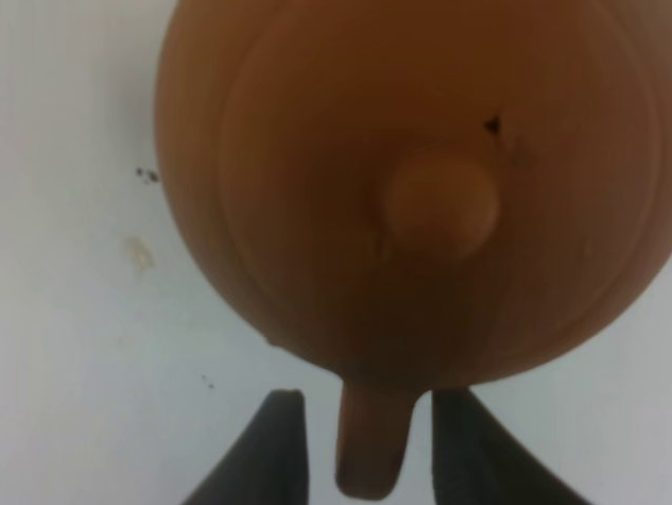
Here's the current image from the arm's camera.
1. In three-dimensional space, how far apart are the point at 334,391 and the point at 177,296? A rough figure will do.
46 mm.
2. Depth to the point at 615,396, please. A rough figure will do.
150 mm.
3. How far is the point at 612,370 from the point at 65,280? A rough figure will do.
133 mm.
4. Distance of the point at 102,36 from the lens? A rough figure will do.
138 mm.
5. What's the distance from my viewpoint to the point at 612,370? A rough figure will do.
148 mm.
